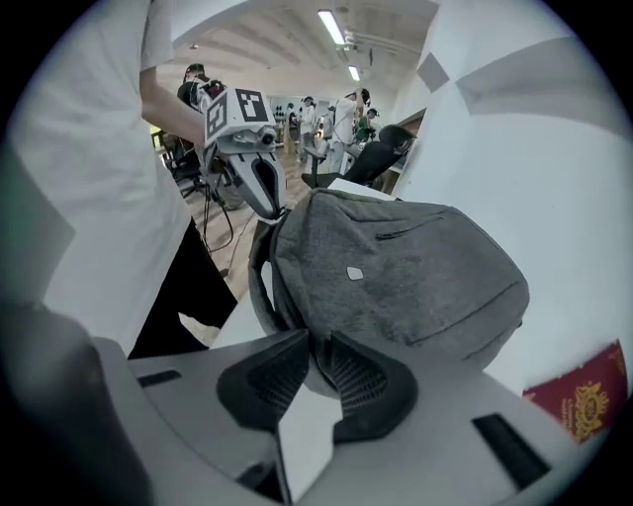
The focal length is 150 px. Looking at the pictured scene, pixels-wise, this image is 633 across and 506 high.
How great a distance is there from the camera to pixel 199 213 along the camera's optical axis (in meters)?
1.449

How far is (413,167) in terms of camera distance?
838 mm

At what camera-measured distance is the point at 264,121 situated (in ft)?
0.542

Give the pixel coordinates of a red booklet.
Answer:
(583,401)

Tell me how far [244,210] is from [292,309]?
69.05 inches

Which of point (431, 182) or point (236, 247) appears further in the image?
point (236, 247)

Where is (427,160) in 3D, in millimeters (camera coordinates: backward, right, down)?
(-729, 713, -600)

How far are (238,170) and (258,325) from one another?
0.639ft

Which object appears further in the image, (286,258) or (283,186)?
(283,186)

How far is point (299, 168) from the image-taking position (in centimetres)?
301.1

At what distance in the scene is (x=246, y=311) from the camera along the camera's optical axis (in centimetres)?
16.0

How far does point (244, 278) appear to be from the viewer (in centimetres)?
108.5

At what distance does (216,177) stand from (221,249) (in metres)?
1.217

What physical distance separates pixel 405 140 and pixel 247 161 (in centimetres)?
111.3

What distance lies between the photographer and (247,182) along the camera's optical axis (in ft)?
0.578

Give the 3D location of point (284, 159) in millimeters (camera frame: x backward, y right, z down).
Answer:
(-3388, -819, -2414)

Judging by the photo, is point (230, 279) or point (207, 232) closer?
point (230, 279)

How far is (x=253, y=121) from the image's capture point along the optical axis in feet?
0.495
